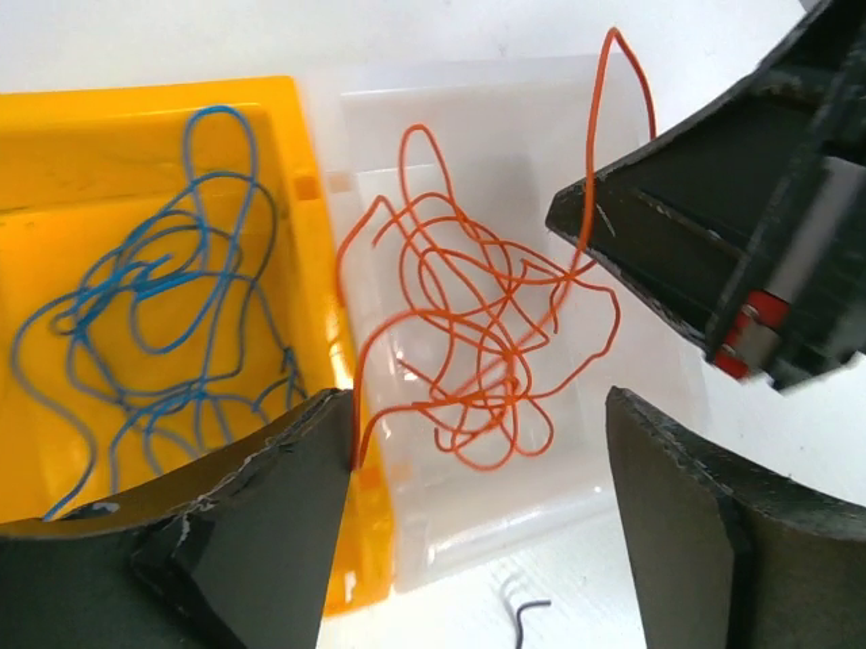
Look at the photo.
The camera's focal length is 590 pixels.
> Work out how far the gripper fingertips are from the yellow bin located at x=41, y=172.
around 15.6 cm
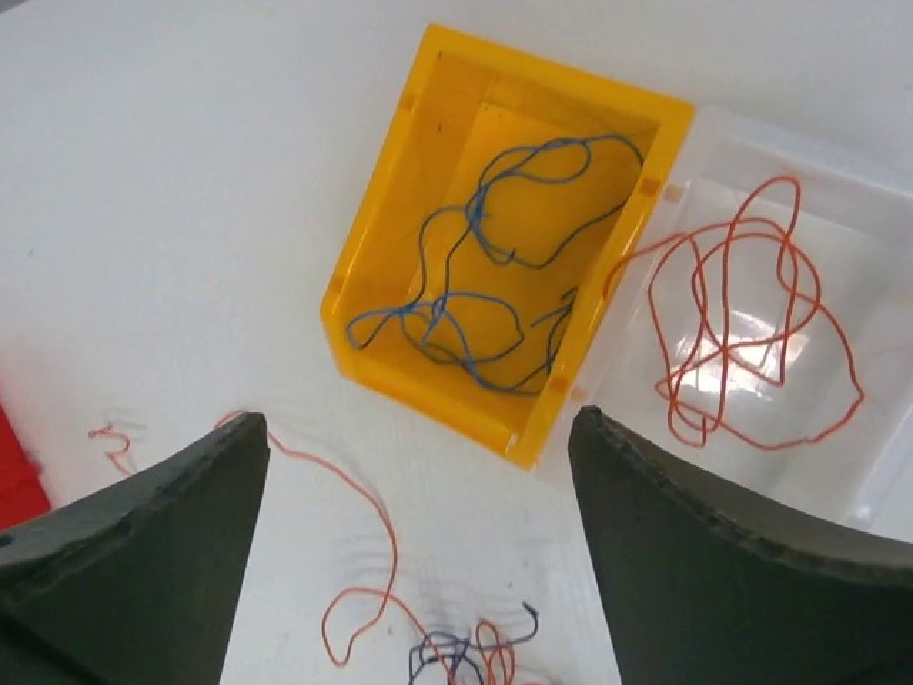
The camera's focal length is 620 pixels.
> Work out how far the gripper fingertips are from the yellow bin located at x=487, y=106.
around 23.6 cm
